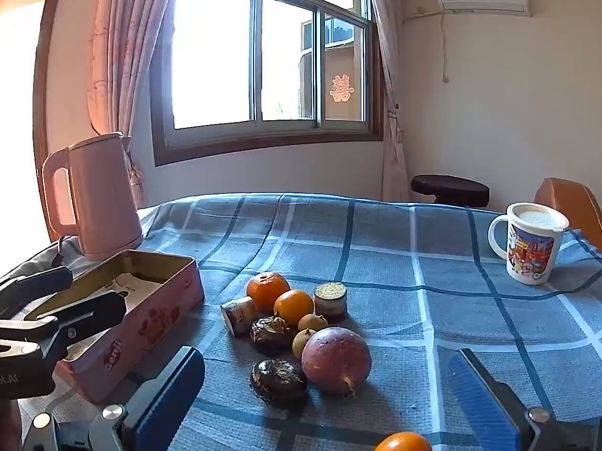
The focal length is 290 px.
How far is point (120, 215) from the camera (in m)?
0.451
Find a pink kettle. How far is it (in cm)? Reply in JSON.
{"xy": [106, 226], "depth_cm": 43.3}
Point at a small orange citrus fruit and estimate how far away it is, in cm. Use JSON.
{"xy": [266, 286], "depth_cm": 30.4}
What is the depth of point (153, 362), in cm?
23.3
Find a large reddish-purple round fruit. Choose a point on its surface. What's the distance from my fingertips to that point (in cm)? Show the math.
Where the fingertips would meet: at (326, 346), depth ≈ 12.9 cm
Large reddish-purple round fruit: at (335, 357), depth ≈ 19.5 cm
Ahead = object depth - fingertip depth = 19.5 - 12.9 = 6.6 cm
Right of the fingertips ≈ 0.7 cm
Down from the fingertips ≈ 2.7 cm
Distance = √(ahead² + right² + down²) = √(6.6² + 0.7² + 2.7²) = 7.2 cm
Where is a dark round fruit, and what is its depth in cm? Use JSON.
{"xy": [277, 381], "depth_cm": 19.3}
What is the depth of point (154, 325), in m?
0.256
